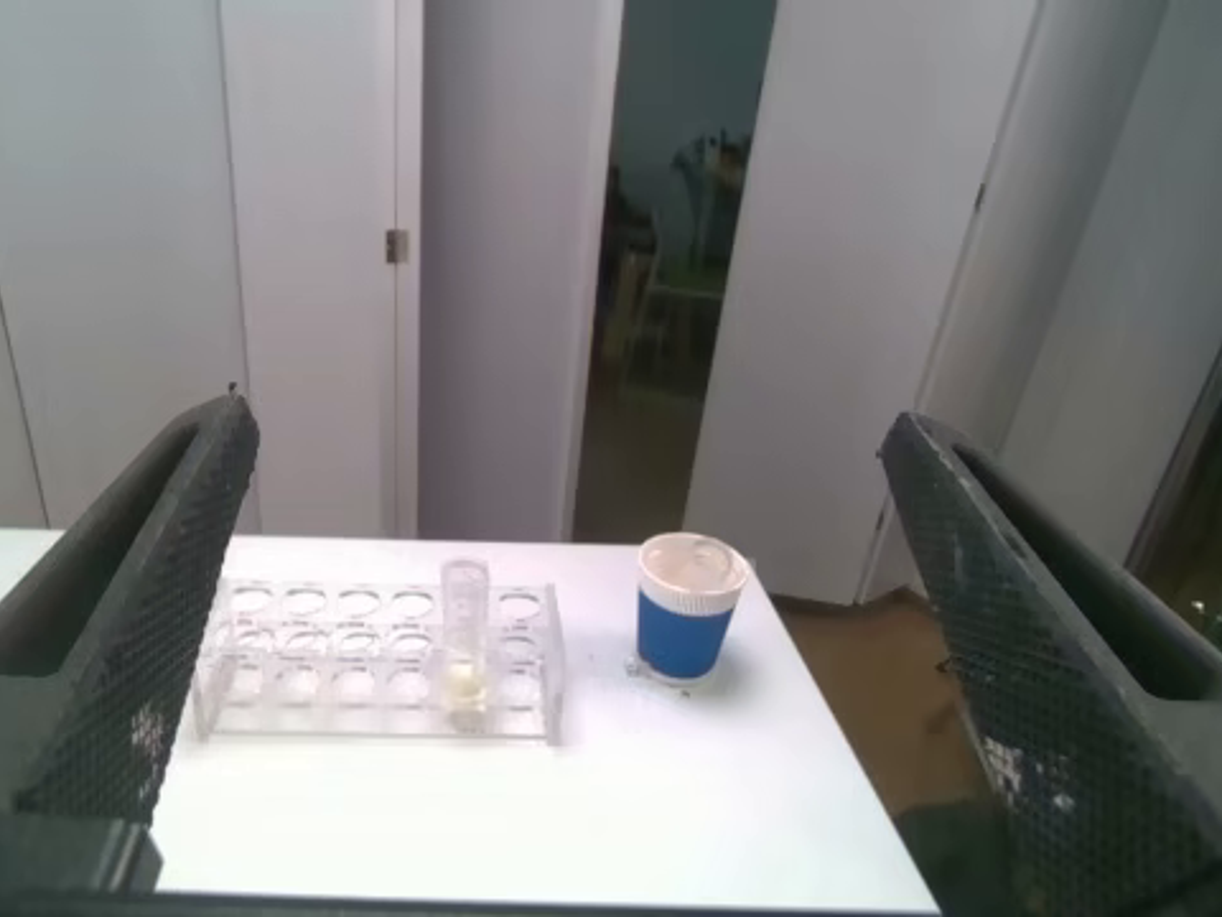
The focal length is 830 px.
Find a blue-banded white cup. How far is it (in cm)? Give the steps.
Pixel: (691, 569)
Edges: (690, 679), (694, 536)
Span in the image = sqrt((694 - 690)^2 + (679 - 536)^2) = 143 px
Actual span: about 10.2 cm
Distance from the camera = focal length * actual span / span in the image = 830 * 10.2 / 143 = 59.2 cm
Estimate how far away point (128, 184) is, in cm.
129.3
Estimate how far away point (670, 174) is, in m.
3.09
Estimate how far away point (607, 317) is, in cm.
293.4
